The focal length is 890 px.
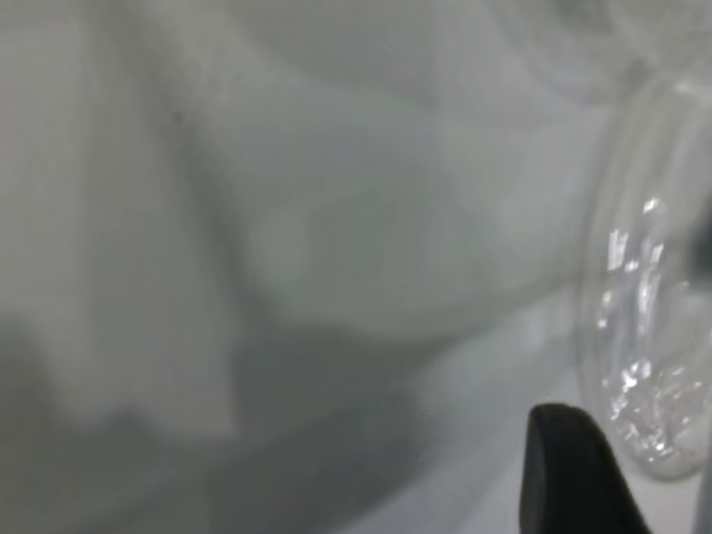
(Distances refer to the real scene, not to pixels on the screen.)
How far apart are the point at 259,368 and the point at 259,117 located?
2.9cm

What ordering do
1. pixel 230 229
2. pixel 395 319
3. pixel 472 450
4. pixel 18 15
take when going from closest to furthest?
1. pixel 18 15
2. pixel 230 229
3. pixel 395 319
4. pixel 472 450

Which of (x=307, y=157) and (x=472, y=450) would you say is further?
(x=472, y=450)

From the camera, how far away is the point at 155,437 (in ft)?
0.304

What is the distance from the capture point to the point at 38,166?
0.078 meters

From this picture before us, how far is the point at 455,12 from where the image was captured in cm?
12.0

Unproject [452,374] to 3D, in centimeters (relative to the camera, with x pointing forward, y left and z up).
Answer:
(13.4, -1.4, -1.6)

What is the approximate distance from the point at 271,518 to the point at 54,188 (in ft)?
0.166

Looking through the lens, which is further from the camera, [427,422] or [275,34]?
[427,422]

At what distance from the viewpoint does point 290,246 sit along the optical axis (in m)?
0.103

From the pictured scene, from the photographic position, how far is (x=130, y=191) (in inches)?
3.37

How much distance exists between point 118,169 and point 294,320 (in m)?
0.030

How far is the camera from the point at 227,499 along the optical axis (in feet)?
0.337

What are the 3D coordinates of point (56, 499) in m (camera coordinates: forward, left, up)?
(0.085, 0.028, -0.022)

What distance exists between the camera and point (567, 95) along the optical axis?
14.7cm

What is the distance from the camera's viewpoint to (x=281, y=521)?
110 millimetres

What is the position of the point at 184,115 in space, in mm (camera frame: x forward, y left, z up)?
(89, 17, 15)

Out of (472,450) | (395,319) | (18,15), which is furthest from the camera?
(472,450)

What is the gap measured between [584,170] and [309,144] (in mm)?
70

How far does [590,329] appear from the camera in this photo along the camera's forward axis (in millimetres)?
169

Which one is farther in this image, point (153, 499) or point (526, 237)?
point (526, 237)

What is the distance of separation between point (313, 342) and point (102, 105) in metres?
0.040

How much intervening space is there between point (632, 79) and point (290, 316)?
0.303 feet
